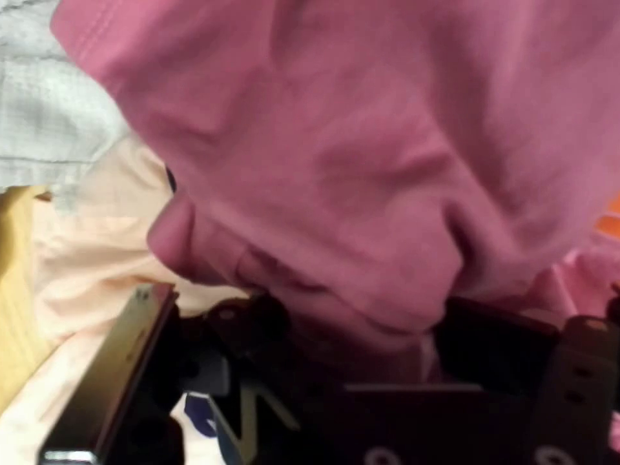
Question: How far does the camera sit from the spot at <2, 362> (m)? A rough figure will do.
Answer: The depth is 0.27 meters.

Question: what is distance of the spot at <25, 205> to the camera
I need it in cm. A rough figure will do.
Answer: That's 25 centimeters.

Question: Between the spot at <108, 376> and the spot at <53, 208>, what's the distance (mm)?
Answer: That's roughly 182 millimeters.

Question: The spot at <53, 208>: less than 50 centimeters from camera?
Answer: yes

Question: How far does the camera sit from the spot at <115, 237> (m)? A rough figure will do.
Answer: Estimated at 0.24 meters.

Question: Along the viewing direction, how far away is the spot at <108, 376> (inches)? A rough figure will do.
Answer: I'd say 4 inches.

